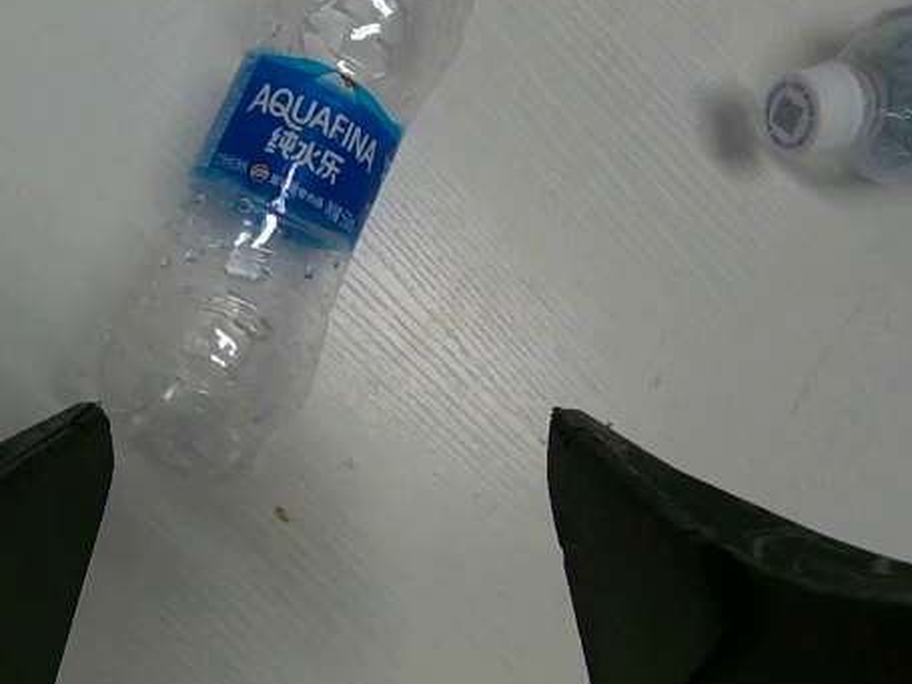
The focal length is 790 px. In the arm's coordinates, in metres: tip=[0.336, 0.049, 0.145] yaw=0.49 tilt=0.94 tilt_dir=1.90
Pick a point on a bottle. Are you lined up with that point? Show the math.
Bottle: pixel (205, 368)
Spot straight below the gripper: (270, 400)
Offset right in the image ~ -0.021 m
Offset up in the image ~ 0.010 m
Image right, in the arm's axes = (cos(yaw), sin(yaw)) = (cos(0.49), sin(0.49)) = (0.882, 0.471)
Image up, in the arm's axes = (-sin(yaw), cos(yaw)) = (-0.471, 0.882)
Move = offset right * image right + offset up * image up = -0.021 * (0.882, 0.471) + 0.010 * (-0.471, 0.882) = (-0.023, -0.001) m
New position = tip + move = (0.336, 0.049) + (-0.023, -0.001) = (0.313, 0.048) m
Distance to move = sqrt((-0.023)**2 + (-0.001)**2) = 0.023 m
Lined up (within 0.02 m)? 0.023 >= 0.02, so no
